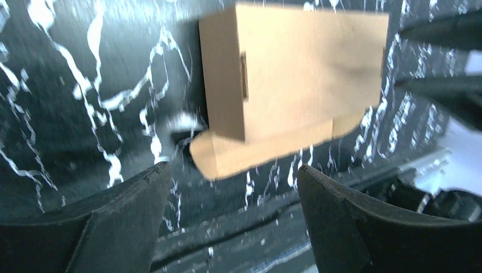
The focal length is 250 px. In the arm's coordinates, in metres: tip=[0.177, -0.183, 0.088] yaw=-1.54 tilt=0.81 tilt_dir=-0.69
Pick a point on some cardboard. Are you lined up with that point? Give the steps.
Cardboard: pixel (291, 59)
Going straight down, the gripper lands at: (182, 137)
Error right in the picture ≈ 0.066 m
Error up in the picture ≈ 0.063 m
Picture right, in the arm's axes = (cos(yaw), sin(yaw)) = (cos(-1.54), sin(-1.54)) = (0.031, -1.000)
Picture up, in the arm's axes = (-sin(yaw), cos(yaw)) = (1.000, 0.031)
Move = error right * picture right + error up * picture up = 0.066 * (0.031, -1.000) + 0.063 * (1.000, 0.031) = (0.065, -0.064) m
New position = tip + move = (0.177, -0.183) + (0.065, -0.064) = (0.242, -0.247) m
Distance to move = sqrt(0.065^2 + (-0.064)^2) = 0.091 m
Lined up (within 0.02 m)? 0.091 >= 0.02, so no
